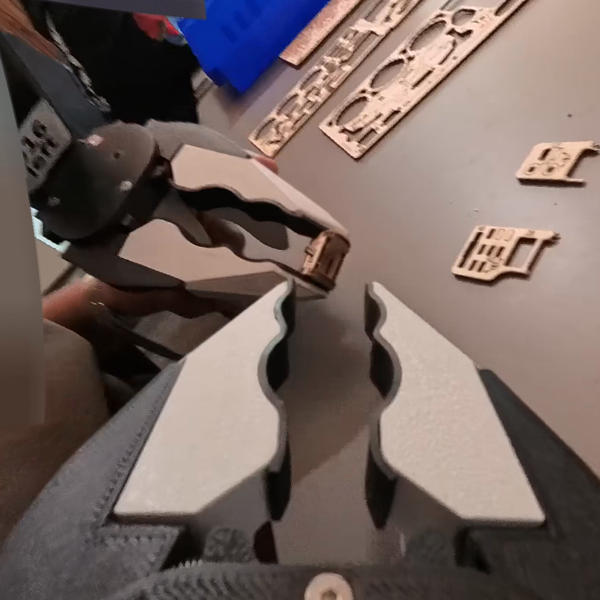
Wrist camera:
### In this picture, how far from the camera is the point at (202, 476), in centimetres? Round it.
7 centimetres

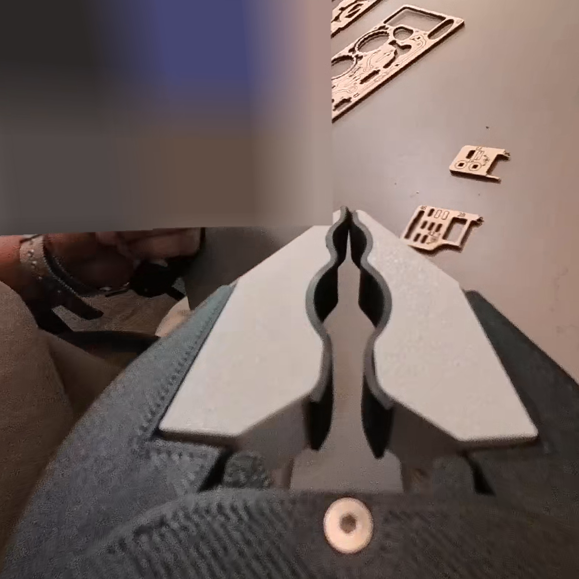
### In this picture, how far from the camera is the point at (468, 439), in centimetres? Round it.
6 centimetres

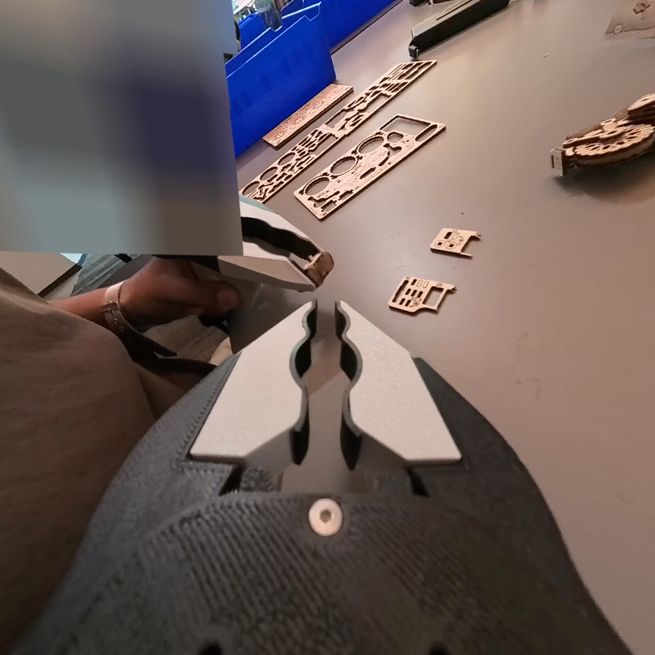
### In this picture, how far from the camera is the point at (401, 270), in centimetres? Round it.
22 centimetres

